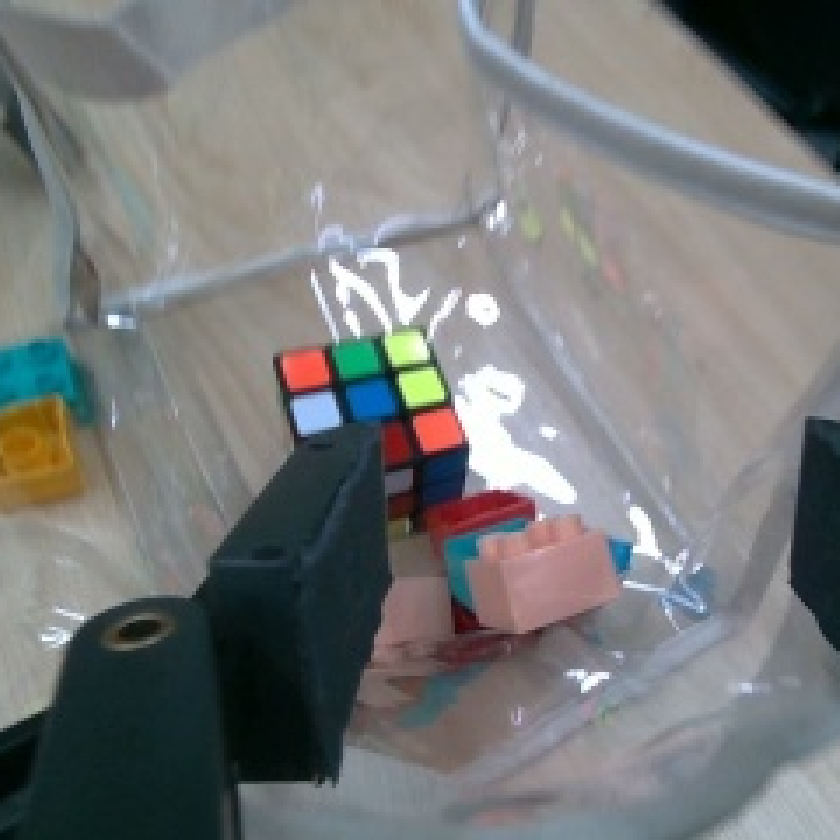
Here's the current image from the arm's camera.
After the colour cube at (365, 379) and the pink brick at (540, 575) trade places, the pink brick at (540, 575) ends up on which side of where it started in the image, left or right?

left

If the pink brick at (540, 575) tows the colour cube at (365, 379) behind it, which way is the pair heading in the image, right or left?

right

